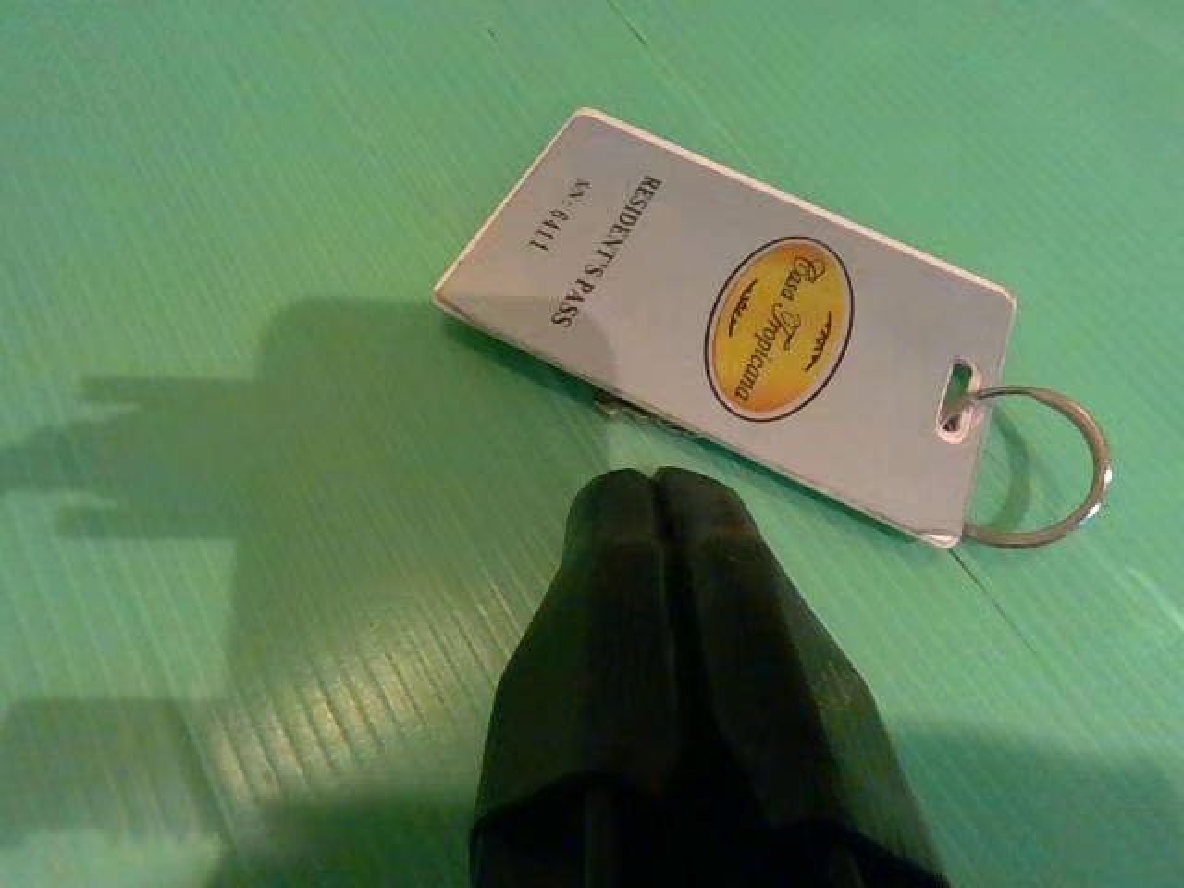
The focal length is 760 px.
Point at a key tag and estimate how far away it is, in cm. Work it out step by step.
Location: (740, 333)
Endpoints: (503, 203), (1108, 481)
Span in the image = √((1108 - 503)² + (481 - 203)²) = 666 px
Actual span ≈ 10.1 cm
Depth = focal length · actual span / span in the image = 760 · 10.1 / 666 = 11.5 cm
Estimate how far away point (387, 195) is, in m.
0.122
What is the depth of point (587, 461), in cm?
11.0
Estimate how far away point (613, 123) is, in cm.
12.6
